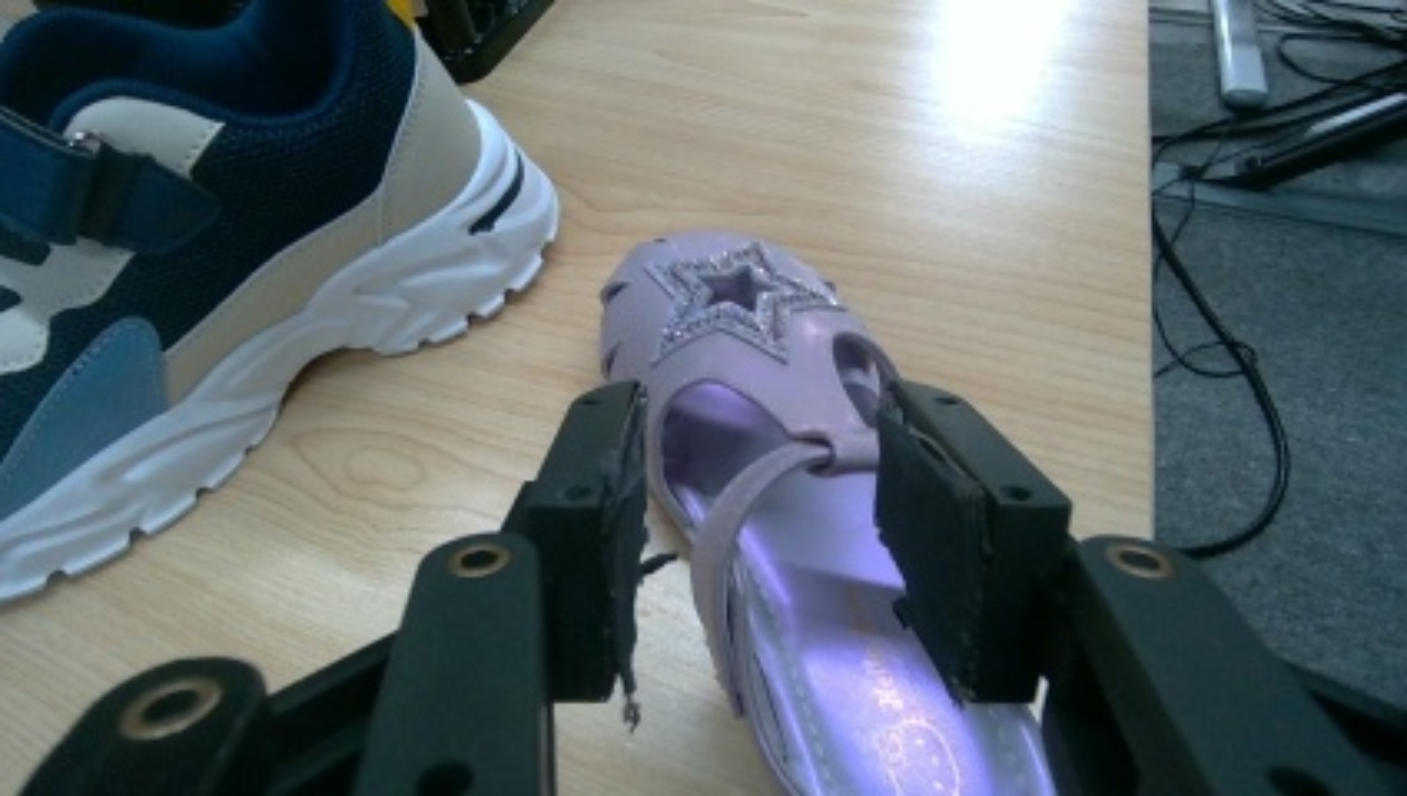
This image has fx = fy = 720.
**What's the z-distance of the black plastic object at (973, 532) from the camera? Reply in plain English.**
About 3.6 inches.

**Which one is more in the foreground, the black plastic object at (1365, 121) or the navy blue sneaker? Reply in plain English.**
Going with the navy blue sneaker.

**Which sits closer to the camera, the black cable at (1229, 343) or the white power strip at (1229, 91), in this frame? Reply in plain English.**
The black cable.

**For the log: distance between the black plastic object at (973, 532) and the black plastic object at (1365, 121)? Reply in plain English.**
~58.0 inches

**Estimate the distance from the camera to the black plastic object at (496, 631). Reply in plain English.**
I'd say 2.9 inches.

